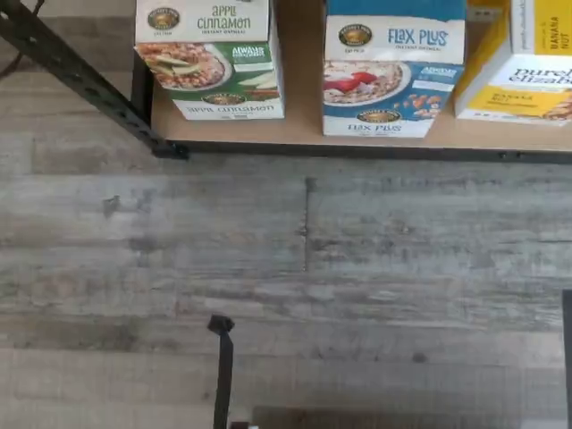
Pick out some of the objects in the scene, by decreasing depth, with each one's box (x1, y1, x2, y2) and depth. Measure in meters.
- green oatmeal box: [135, 0, 284, 120]; 0.511 m
- yellow cereal box: [455, 0, 572, 126]; 0.508 m
- blue oatmeal box: [323, 0, 466, 138]; 0.489 m

